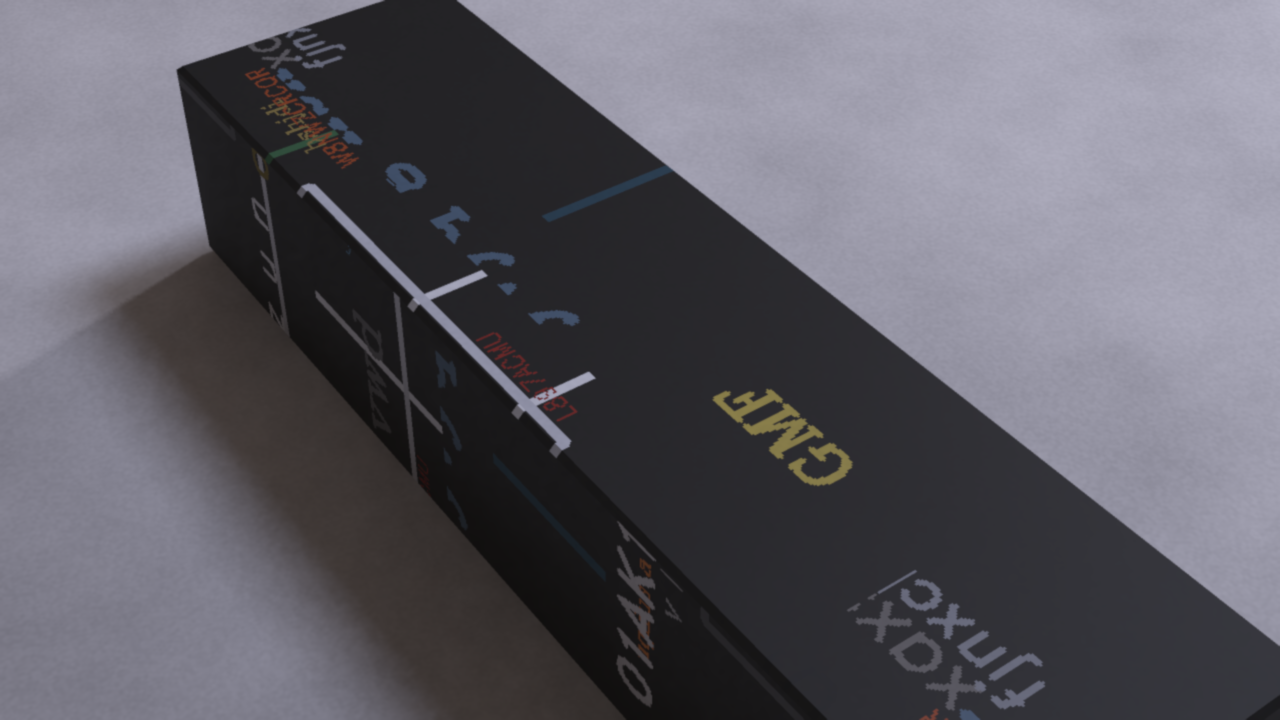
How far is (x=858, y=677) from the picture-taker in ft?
0.566

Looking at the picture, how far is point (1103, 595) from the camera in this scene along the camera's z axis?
0.181m

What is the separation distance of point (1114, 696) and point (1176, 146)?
16.0 cm

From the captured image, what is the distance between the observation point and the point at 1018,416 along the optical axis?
9.94 inches

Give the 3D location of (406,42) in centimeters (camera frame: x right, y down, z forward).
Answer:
(-3.5, -4.8, 26.3)

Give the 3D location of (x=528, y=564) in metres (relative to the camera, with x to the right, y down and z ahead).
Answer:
(-0.014, 0.025, 0.217)

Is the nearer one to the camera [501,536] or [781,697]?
[781,697]

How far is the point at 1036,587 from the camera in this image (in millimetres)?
182

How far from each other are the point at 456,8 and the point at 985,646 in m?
0.142

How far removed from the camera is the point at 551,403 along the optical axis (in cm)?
20.2

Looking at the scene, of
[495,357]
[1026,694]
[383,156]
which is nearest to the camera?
[1026,694]

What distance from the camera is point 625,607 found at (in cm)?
19.7

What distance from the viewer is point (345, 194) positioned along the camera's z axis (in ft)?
0.765

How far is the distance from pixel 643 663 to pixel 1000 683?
44mm

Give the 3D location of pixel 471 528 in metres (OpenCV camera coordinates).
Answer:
(-0.022, 0.022, 0.229)

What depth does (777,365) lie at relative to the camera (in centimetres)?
20.8

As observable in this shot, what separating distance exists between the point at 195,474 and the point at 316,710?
1.82 inches

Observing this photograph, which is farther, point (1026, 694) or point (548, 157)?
point (548, 157)

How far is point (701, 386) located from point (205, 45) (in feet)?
0.538

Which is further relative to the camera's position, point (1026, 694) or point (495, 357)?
point (495, 357)

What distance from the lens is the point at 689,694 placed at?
19.1 centimetres

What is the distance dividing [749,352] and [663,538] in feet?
0.107

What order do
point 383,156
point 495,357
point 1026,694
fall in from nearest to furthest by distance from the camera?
point 1026,694 → point 495,357 → point 383,156
